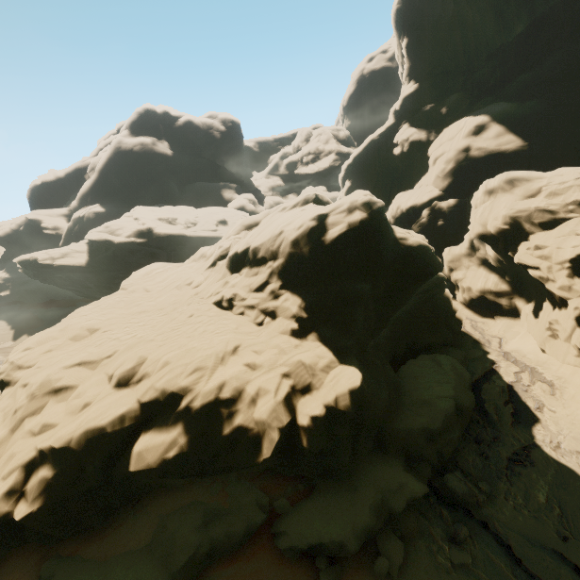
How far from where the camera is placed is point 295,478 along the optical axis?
37.0 ft

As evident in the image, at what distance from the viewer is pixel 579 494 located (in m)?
10.8

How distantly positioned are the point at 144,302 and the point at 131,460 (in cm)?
1079

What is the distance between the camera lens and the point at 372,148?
42330 millimetres

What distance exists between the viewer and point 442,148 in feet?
109

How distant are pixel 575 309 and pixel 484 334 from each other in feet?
27.8

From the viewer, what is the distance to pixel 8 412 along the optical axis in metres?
12.2

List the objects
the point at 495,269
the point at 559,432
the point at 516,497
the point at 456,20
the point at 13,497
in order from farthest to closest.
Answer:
the point at 456,20
the point at 495,269
the point at 559,432
the point at 516,497
the point at 13,497

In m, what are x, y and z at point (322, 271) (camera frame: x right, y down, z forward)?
(1.39, -0.84, 13.19)

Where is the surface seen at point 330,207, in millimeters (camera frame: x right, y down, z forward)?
(1802, -3677, 13461)

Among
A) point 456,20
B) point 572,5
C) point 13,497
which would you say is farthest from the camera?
point 456,20

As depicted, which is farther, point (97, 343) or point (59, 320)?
point (59, 320)

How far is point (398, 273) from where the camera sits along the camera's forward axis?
13.7 m

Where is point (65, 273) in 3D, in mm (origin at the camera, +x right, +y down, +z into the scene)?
(-33419, -2442, 44514)

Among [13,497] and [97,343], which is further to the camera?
[97,343]

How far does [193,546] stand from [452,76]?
5041 cm

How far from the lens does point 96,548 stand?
32.8ft

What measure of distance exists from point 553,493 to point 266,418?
1073cm

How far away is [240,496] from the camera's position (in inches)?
417

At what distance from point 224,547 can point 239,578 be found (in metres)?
0.88

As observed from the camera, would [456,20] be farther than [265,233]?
Yes

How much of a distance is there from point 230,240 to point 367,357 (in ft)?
39.0

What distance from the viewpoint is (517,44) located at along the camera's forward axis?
3353 cm
